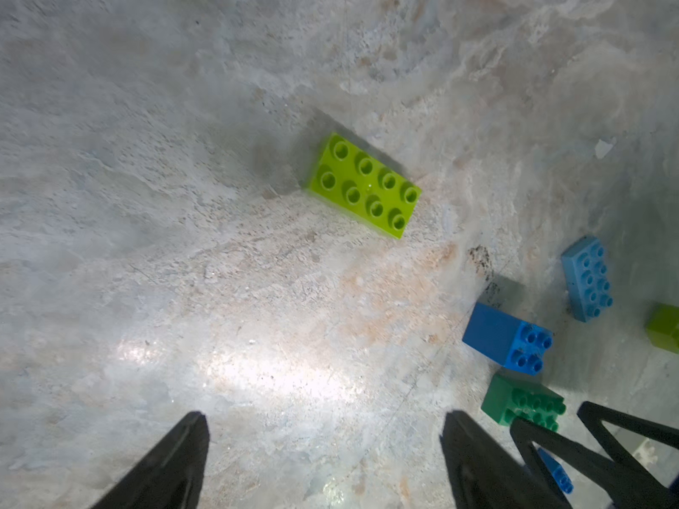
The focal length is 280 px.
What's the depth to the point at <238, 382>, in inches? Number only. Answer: 7.0
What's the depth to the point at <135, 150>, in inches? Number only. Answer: 5.6
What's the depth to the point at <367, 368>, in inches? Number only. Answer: 8.2
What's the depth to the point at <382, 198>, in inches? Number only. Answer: 6.7
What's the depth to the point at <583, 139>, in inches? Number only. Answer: 9.4
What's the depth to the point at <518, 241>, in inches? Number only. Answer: 9.2
